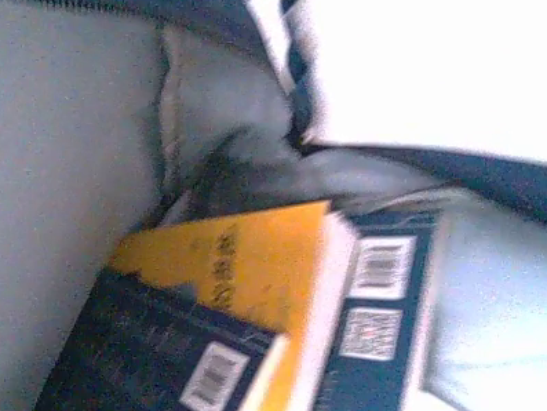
What's the z-distance of pixel (x=441, y=55) from the camera? Give it in mm.
=> 385
What's the z-distance of pixel (x=426, y=138) from the camera? Give it in mm.
=> 360
What's the z-distance of pixel (x=484, y=82) from the camera? Give it in mm.
=> 351
What's the z-distance of pixel (x=484, y=6) from the camera? Give it in mm.
=> 380
What's the z-distance of pixel (x=415, y=57) from the camera? Give it in mm.
=> 402
What's the z-distance of pixel (x=531, y=15) from the camera? Give it in mm.
=> 350
